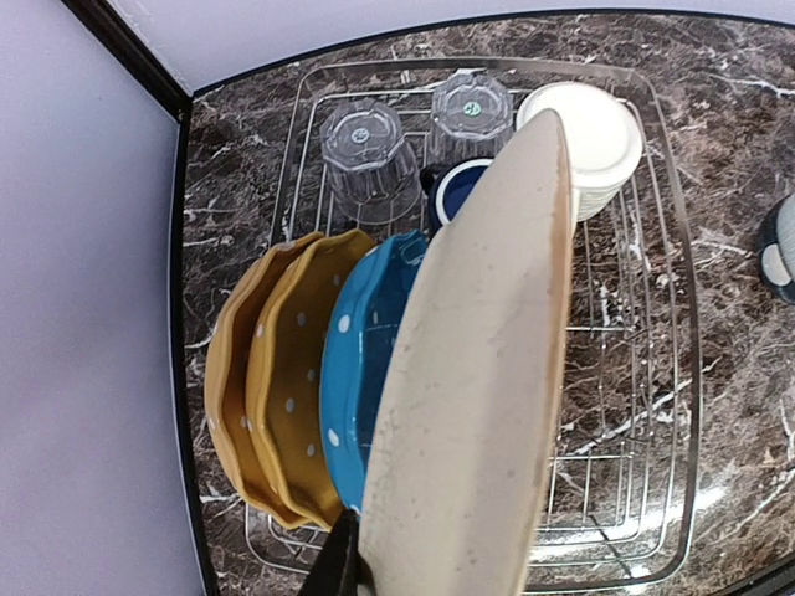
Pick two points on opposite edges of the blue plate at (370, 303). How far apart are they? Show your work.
True size ≈ 12.2 cm
Edges: (330, 474), (390, 237)
Size in pixels = sqrt((390 - 330)^2 + (474 - 237)^2) = 244 px
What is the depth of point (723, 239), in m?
0.349
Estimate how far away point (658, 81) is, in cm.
40.2
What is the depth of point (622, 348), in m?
0.347
